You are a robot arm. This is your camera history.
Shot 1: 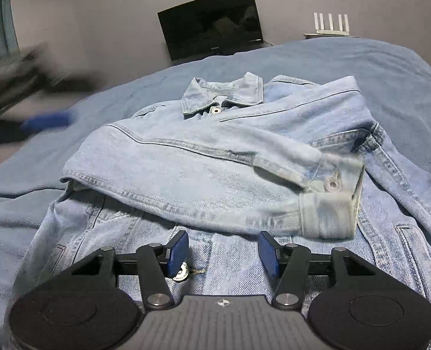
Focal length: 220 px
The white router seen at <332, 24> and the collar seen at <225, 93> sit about one hundred seventy-five centimetres from each other.
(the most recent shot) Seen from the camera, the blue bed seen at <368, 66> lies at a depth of forty-seven centimetres.
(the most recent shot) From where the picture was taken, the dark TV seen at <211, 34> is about one hundred sixty-five centimetres away.
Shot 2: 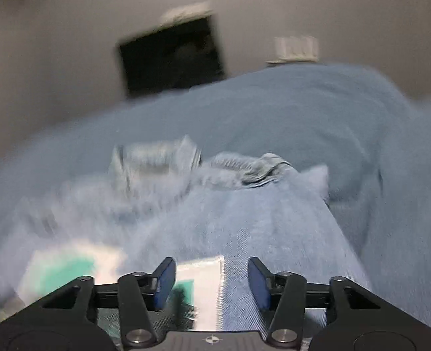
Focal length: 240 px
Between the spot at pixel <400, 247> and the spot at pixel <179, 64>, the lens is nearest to the spot at pixel <400, 247>.
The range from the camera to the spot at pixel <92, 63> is one hundred eighty-one centimetres.
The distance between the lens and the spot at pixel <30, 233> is twenty-five centimetres.
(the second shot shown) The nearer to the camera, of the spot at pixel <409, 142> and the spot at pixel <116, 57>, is the spot at pixel <409, 142>.
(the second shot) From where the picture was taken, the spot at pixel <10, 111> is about one hundred seventy-nine centimetres away.
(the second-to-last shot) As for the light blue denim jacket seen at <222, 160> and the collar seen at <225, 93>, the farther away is the collar.
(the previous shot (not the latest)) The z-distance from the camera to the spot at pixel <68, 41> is one hundred seventy-six centimetres.
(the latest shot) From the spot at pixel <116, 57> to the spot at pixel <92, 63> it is twenty-five centimetres.
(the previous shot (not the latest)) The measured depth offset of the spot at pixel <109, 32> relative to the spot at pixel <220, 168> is one hundred sixty-one centimetres.
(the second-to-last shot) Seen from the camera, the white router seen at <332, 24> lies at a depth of one hundred thirty-eight centimetres.
